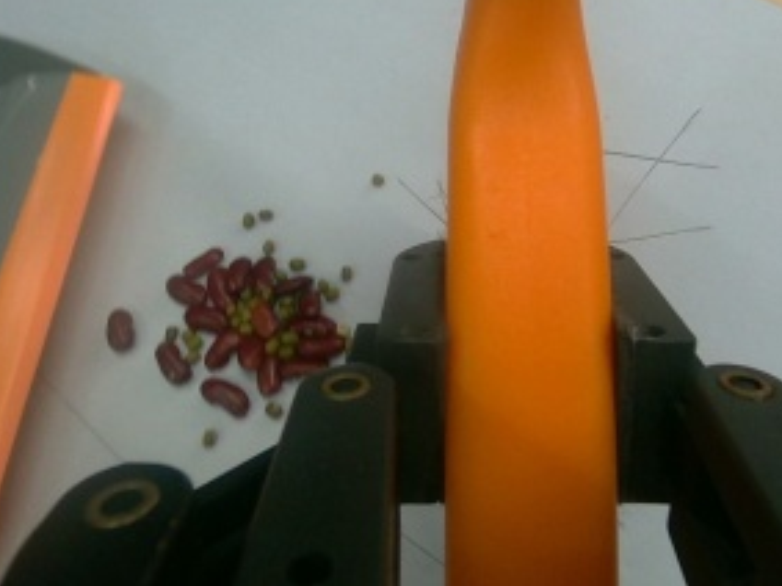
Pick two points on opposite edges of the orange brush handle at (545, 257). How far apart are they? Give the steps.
Physical size ≈ 2.2 cm
Edge pixels: (449, 257), (606, 257)
Size in the image = 606 - 449 = 157 px
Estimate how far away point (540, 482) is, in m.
0.075
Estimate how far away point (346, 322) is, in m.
0.198
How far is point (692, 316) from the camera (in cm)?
19.9
